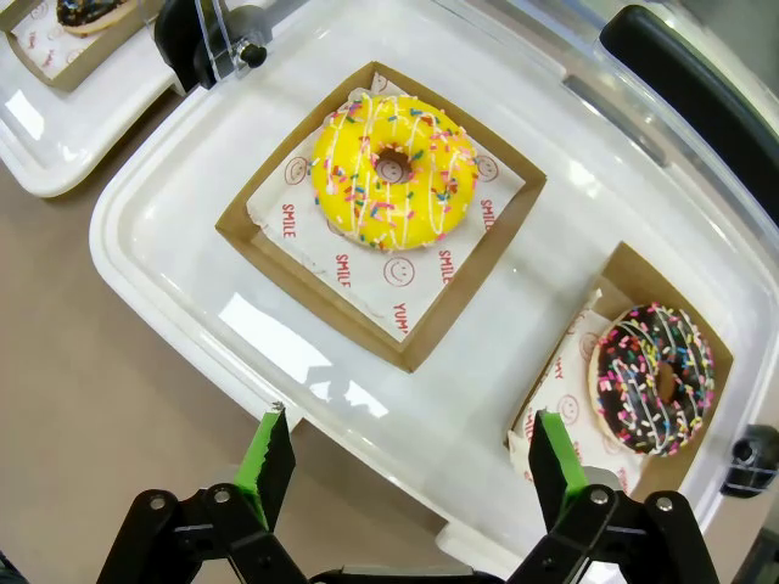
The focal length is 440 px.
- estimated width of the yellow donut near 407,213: 0.09 m
